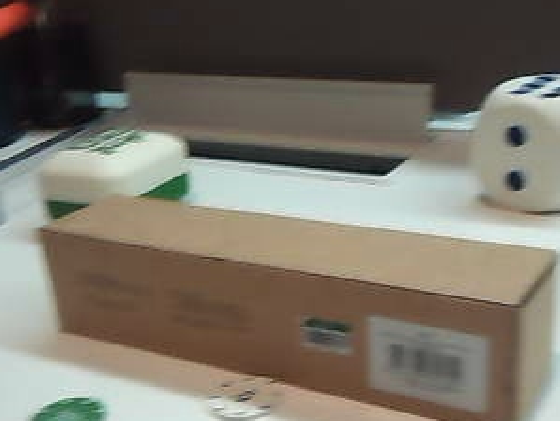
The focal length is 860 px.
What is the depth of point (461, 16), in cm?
75.0
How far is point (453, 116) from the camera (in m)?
0.811
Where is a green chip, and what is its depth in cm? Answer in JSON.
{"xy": [70, 418], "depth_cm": 43.6}
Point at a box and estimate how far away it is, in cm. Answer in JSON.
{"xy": [423, 323], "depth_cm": 39.0}
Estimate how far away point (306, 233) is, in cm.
45.6
